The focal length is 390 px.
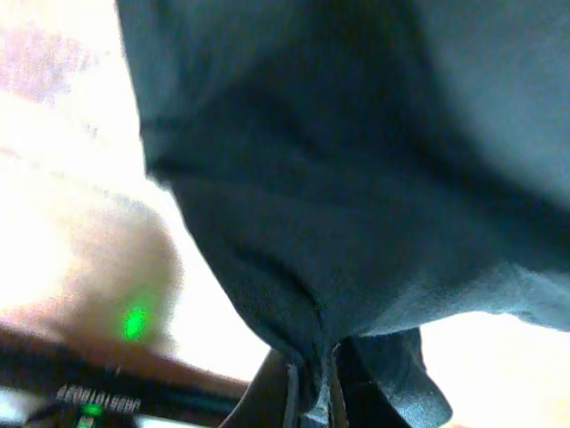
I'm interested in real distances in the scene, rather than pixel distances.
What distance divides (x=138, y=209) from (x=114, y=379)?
0.122 metres

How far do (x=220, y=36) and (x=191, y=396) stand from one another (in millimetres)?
222

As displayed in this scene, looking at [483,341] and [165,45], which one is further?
[483,341]

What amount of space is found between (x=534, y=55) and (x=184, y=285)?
0.192 m

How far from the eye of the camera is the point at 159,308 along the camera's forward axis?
0.226 m

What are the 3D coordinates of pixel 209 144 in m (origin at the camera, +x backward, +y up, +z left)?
(-0.150, 0.027, 0.029)

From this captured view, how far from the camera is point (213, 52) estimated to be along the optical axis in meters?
0.137

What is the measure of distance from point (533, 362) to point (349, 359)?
0.778 feet

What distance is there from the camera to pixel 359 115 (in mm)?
140

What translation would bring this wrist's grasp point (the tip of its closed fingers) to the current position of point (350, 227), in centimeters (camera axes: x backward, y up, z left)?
(-5.5, 2.8, -2.0)

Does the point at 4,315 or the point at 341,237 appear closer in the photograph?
the point at 341,237

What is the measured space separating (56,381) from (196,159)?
0.173m

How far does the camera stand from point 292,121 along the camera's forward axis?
0.143 m

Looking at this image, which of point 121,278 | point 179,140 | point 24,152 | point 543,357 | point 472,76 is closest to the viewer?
point 472,76

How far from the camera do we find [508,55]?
0.124 m

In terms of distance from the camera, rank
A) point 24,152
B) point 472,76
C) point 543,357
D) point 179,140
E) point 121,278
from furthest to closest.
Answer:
point 543,357
point 121,278
point 24,152
point 179,140
point 472,76

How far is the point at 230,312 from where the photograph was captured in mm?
226

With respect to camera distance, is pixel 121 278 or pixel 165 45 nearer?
pixel 165 45

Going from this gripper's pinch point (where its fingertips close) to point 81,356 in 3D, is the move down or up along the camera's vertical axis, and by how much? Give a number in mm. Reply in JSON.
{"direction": "down", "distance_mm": 54}

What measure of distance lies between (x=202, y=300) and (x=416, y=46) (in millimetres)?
168

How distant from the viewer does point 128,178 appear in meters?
0.186

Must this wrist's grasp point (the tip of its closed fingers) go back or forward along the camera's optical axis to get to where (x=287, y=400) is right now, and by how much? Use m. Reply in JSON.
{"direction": "back", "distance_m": 0.029}

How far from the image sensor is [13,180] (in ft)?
0.616

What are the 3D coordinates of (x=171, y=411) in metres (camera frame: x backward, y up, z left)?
(-0.241, -0.122, 0.069)

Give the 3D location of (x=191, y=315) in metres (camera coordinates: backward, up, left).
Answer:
(-0.228, -0.059, 0.054)

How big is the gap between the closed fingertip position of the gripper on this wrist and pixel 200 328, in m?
0.154

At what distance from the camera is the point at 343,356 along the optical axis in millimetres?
78
